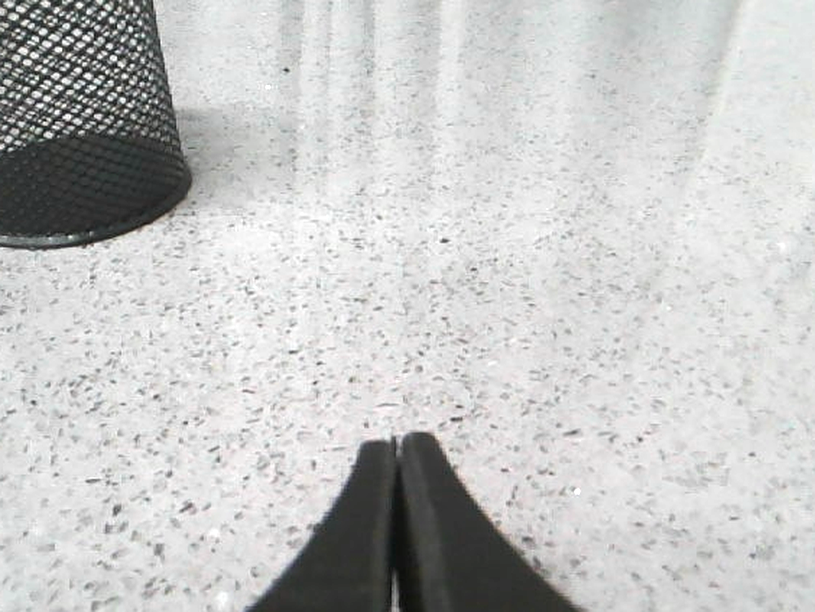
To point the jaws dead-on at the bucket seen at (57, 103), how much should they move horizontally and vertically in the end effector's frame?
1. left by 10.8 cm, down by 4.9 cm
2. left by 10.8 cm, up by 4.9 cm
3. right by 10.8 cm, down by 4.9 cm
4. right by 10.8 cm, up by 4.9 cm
2
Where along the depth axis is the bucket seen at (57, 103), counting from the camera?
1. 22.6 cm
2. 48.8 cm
1
